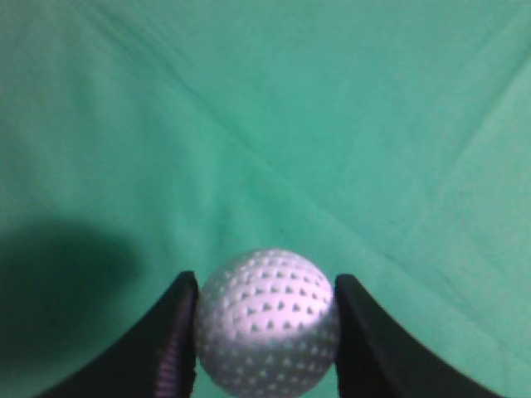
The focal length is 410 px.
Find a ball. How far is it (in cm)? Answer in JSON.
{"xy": [266, 322], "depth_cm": 9.6}
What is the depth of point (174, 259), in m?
0.239
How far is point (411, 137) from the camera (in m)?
0.239
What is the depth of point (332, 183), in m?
0.239
